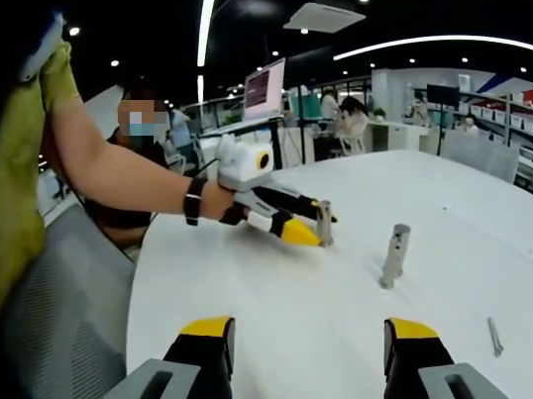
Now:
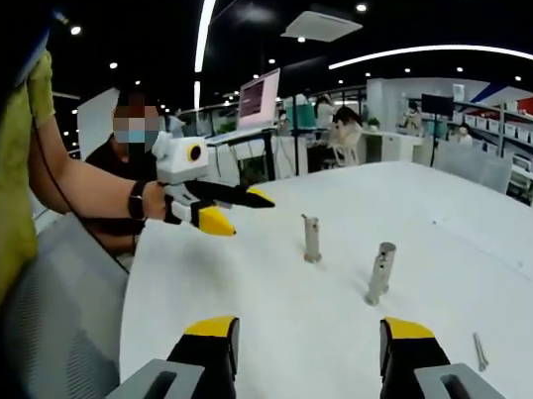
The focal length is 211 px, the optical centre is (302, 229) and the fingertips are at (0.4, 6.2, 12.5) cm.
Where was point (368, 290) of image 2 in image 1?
[382, 274]
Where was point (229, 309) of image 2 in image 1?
[237, 298]
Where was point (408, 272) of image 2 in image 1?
[421, 257]
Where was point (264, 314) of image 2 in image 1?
[269, 303]
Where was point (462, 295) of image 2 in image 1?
[474, 280]
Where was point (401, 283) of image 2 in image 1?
[415, 268]
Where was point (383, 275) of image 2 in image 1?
[398, 258]
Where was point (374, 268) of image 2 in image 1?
[389, 250]
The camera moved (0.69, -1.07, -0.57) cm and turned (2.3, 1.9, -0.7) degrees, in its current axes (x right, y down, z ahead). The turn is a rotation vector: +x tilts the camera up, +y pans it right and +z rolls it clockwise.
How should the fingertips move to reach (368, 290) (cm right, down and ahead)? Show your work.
Match in image 1: (382, 274)
Lens distortion: small
Without the rotation = (382, 274) rotated by (-2.3, -1.9, 0.7) degrees = (374, 283)
Disparity in y = 283 - 290 = -7 px, too small to triangulate
Depth by eye ≈ 24.5 cm
Right of the camera ≈ 8.1 cm
Down from the camera ≈ 7.6 cm
Offset = (right, down, depth) - fingertips = (8.1, 7.6, 24.5) - (0.4, 6.2, 12.5) = (7.7, 1.4, 12.0) cm
Is that point where the fingertips would close? no
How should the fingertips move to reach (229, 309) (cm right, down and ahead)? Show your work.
Match in image 1: (237, 298)
Lens distortion: small
Without the rotation = (237, 298) rotated by (-2.3, -1.9, 0.7) degrees = (227, 307)
Disparity in x = 227 - 229 = -2 px, too small to triangulate
Depth by eye ≈ 22.7 cm
Right of the camera ≈ -8.7 cm
Down from the camera ≈ 9.6 cm
Offset = (right, down, depth) - fingertips = (-8.7, 9.6, 22.7) - (0.4, 6.2, 12.5) = (-9.1, 3.4, 10.2) cm
Is that point where the fingertips would close? no
